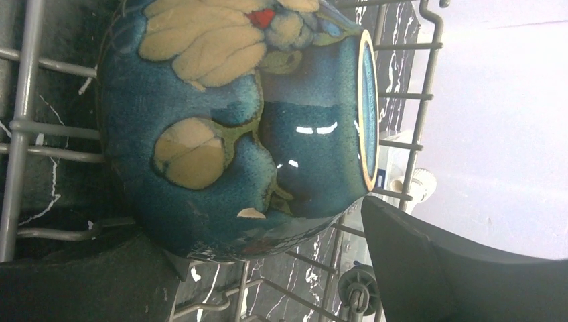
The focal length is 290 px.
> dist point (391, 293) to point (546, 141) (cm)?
45.6 cm
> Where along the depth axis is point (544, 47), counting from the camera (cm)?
41.7 cm
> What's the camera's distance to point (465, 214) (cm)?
45.6 cm
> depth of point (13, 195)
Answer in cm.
9.6 cm
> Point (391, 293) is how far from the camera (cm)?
10.9 cm
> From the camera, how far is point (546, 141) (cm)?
40.9 cm
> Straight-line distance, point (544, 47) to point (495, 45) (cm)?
6.0 cm
